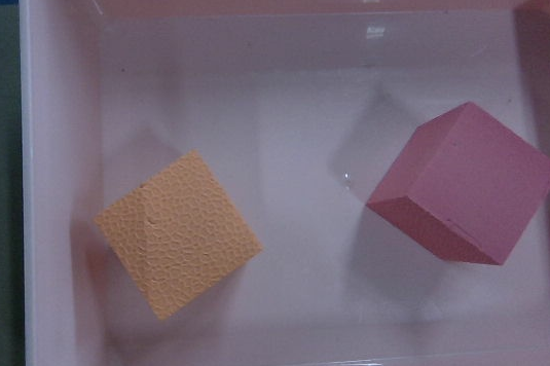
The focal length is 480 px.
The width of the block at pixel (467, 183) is 8.0 centimetres.
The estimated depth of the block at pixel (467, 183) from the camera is 24.5 centimetres.
